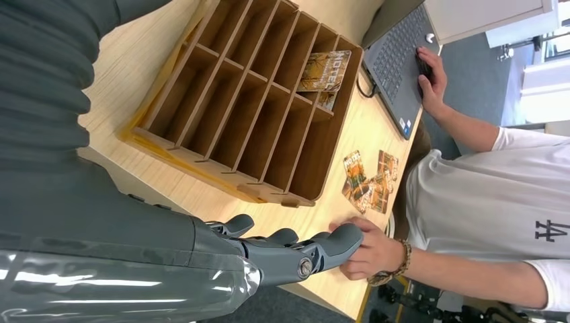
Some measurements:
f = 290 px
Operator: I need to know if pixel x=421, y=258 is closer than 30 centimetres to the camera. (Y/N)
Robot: N.
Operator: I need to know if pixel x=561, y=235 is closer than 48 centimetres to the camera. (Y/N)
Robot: N.
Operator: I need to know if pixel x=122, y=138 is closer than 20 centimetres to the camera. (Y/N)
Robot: N.
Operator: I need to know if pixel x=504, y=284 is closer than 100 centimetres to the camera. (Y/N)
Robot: Y.
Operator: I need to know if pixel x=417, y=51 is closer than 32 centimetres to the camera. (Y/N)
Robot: N.
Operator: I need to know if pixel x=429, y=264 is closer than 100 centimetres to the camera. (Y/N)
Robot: Y.
